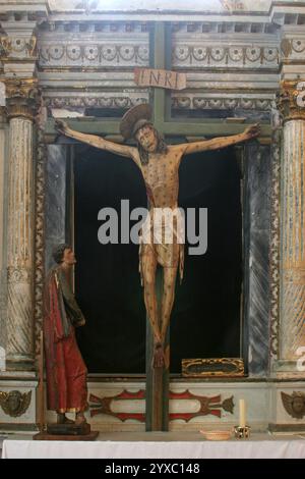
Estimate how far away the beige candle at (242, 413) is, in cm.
840.6
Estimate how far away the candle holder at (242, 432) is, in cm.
860.2
